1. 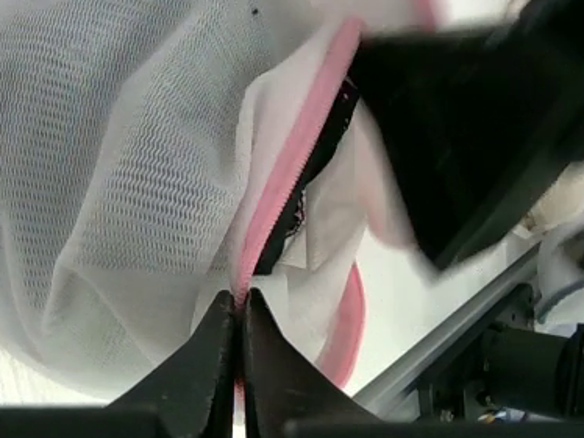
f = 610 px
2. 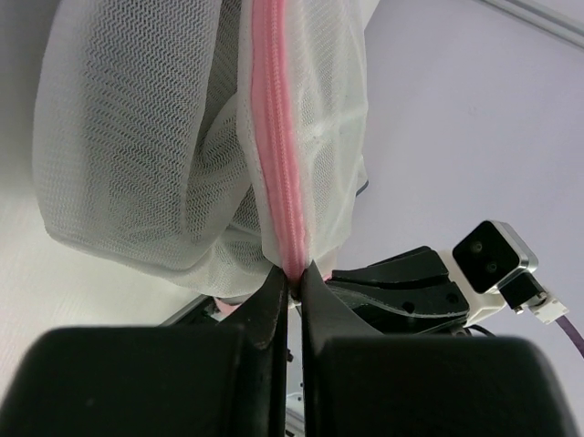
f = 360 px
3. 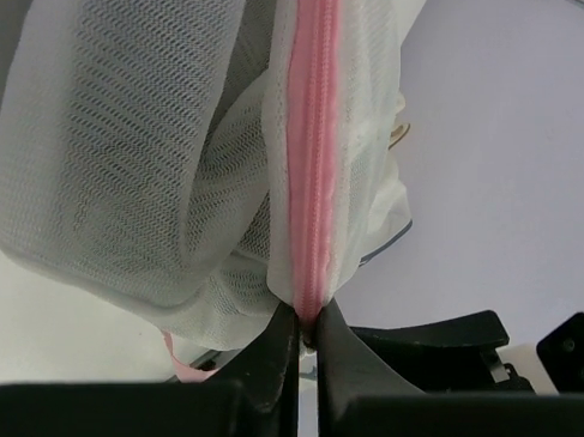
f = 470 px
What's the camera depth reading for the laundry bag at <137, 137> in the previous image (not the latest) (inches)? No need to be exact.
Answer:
~5 in
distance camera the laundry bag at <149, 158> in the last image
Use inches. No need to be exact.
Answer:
~5 in
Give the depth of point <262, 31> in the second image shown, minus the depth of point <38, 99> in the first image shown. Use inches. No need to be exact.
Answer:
-2 in
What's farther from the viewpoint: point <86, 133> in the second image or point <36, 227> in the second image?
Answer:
point <36, 227> in the second image
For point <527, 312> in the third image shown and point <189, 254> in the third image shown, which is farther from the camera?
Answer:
point <527, 312> in the third image shown
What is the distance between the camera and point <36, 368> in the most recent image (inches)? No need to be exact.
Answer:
~9 in
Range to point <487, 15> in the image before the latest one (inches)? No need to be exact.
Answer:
~28 in
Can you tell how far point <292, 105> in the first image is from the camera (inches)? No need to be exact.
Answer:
~6 in
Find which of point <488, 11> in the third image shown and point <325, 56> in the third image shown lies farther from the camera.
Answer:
point <488, 11> in the third image shown
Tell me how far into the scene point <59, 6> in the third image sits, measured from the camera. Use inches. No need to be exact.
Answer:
~4 in
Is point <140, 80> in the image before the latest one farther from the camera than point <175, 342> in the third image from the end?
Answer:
no
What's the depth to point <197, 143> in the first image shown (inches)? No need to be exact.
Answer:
~6 in
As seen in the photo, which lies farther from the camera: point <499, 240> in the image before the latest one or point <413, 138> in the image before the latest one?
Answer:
point <413, 138> in the image before the latest one
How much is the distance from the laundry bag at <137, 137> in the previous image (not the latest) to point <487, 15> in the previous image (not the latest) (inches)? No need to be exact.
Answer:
~33 in
